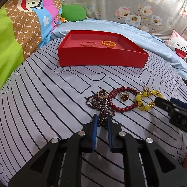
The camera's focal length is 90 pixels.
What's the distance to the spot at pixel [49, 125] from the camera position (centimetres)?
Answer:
around 11.4 centimetres
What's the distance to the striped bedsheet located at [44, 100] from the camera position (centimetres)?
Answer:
around 13.8 centimetres
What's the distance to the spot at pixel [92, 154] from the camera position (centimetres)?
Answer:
around 9.3 centimetres
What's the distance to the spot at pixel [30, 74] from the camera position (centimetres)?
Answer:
around 17.6 centimetres
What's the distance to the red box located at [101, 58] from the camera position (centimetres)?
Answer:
around 20.0 centimetres
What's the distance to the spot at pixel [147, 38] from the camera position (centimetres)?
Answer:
around 59.5 centimetres
